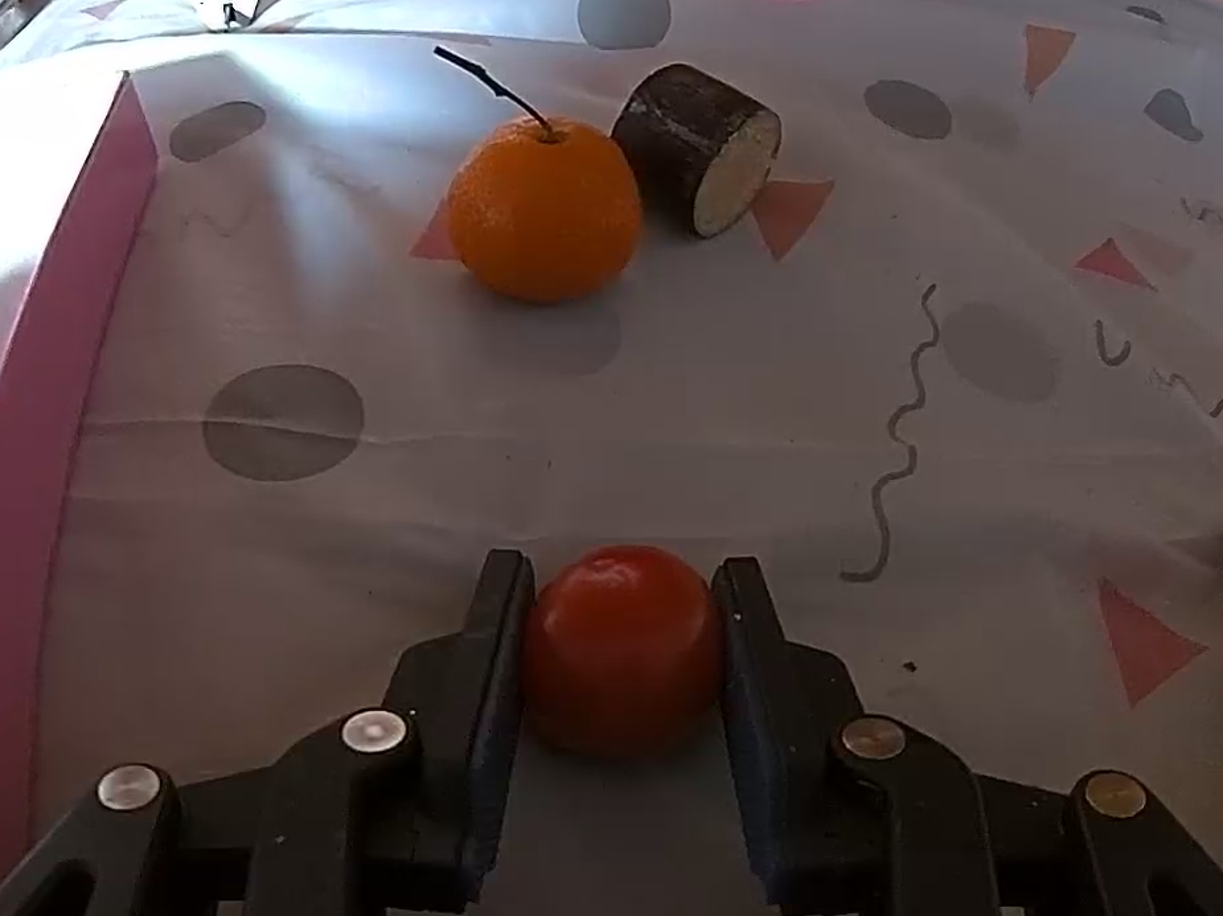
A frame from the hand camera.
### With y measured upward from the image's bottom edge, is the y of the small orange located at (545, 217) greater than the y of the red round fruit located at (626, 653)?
yes

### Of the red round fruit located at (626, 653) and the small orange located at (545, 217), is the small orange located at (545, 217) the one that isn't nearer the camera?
yes

